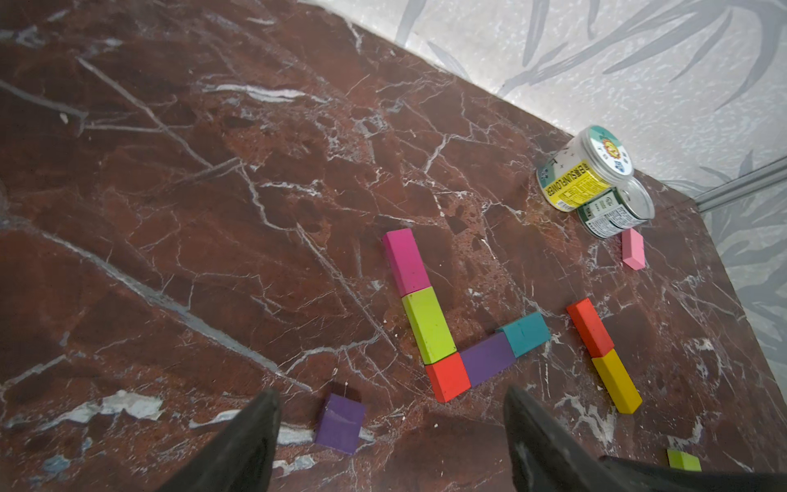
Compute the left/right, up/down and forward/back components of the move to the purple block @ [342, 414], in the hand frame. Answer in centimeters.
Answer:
left 3.5, then down 10.4, then forward 6.4
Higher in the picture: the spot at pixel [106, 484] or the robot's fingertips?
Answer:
The robot's fingertips
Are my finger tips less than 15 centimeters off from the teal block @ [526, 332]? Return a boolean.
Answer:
False
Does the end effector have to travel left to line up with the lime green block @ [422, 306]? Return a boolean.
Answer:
False
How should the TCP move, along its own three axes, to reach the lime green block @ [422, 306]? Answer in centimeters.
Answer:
right 2.9, then down 7.5, then forward 14.2
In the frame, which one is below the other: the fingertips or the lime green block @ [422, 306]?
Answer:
The fingertips
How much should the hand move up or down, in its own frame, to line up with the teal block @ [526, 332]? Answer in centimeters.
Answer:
down 12.0
